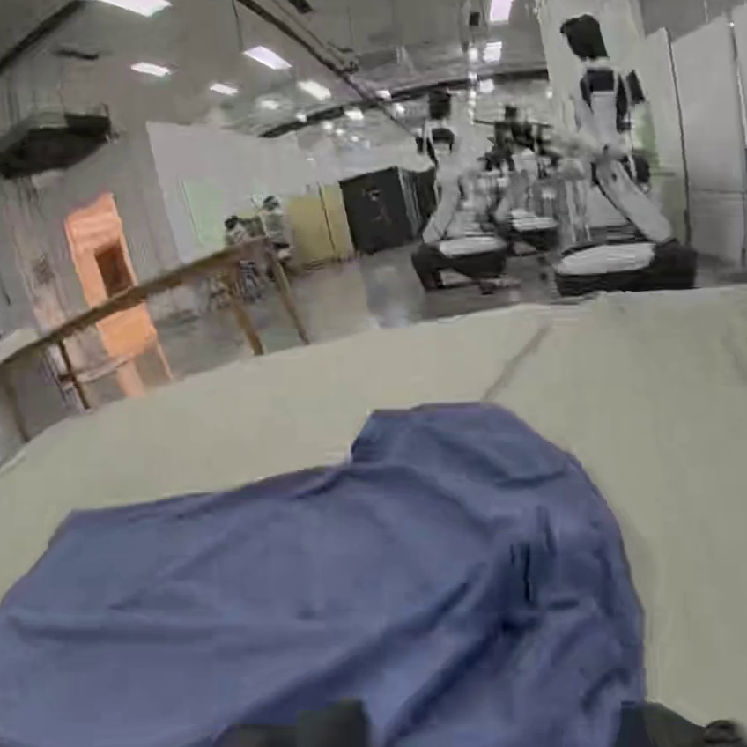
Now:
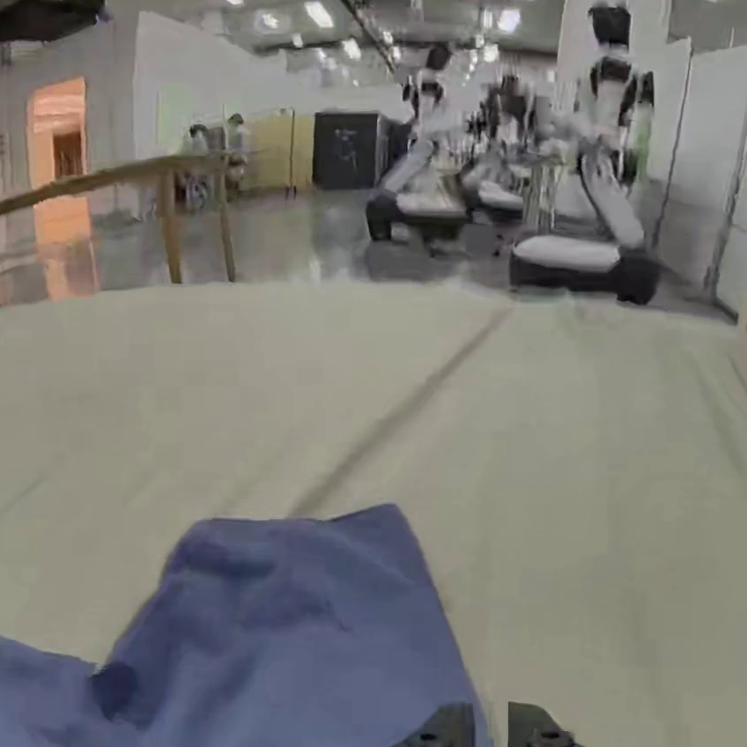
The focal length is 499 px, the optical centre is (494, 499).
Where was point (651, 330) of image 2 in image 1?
[680, 305]
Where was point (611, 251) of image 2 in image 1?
[645, 249]
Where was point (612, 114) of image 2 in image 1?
[610, 122]
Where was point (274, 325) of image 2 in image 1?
[372, 362]
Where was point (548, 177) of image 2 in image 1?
[573, 193]
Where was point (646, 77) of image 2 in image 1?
[630, 78]
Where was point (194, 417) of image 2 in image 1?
[333, 427]
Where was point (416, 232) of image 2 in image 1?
[464, 274]
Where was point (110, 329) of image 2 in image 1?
[233, 390]
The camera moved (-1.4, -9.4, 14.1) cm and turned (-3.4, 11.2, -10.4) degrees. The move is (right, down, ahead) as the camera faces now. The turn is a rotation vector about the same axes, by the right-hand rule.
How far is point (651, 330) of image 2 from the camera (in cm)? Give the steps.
In image 1: (680, 305)
Lens distortion: too large to triangulate
Estimated depth ≈ 73.0 cm
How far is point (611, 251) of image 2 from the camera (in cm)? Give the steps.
In image 1: (645, 249)
Lens distortion: too large to triangulate
Estimated depth ≈ 205.4 cm
